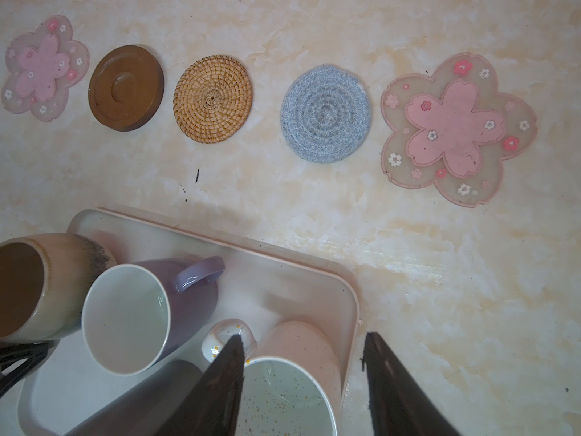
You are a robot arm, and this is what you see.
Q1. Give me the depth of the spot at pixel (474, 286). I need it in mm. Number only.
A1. 235

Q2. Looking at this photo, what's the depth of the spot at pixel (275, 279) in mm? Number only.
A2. 278

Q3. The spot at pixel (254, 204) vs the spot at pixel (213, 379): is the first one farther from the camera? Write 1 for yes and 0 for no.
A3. 1

